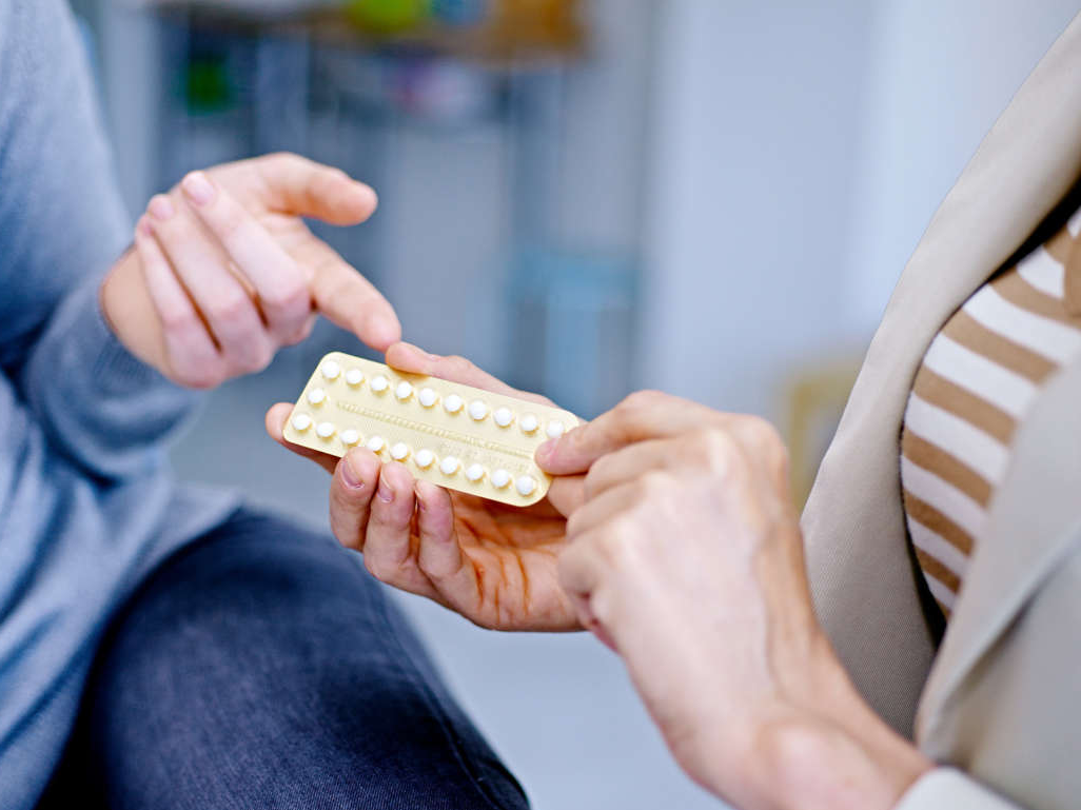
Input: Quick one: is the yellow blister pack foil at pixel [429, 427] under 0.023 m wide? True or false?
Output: False
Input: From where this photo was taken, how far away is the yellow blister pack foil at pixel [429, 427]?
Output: Approximately 0.536 m.
